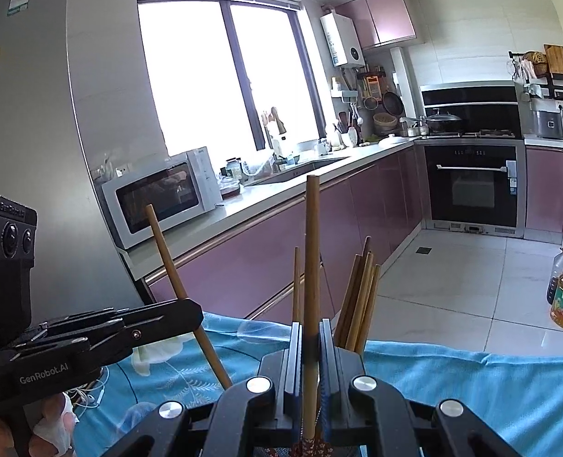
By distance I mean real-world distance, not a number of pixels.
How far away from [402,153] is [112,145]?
1.89m

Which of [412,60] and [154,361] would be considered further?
[412,60]

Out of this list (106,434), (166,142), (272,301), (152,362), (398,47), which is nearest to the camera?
(106,434)

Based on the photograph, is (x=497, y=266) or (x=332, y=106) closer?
(x=497, y=266)

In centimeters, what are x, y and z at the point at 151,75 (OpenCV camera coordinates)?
(-73.8, -87.4, 129.1)

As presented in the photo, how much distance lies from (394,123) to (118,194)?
95.70 inches

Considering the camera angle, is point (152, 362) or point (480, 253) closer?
point (152, 362)

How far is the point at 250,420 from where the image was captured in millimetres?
63

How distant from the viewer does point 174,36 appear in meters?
1.35

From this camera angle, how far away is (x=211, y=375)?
37.4cm

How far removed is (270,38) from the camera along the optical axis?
191.2 centimetres

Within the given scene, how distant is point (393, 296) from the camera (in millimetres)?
1555

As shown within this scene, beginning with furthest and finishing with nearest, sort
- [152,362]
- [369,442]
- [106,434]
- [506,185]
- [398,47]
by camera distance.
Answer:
[398,47] → [506,185] → [152,362] → [106,434] → [369,442]

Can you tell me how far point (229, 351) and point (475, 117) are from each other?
2522mm

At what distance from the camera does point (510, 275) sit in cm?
132.4

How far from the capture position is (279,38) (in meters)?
1.98

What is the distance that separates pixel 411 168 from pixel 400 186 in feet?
0.93

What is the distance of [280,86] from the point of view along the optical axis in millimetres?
2037

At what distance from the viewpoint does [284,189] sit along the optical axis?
43.84 inches

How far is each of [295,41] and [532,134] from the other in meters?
2.14

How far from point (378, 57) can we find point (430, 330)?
2542mm

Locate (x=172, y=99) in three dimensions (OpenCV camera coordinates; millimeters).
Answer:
(-627, -746, 1413)

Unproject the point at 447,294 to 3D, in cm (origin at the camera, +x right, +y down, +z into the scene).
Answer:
(96.2, 36.7, 139.8)
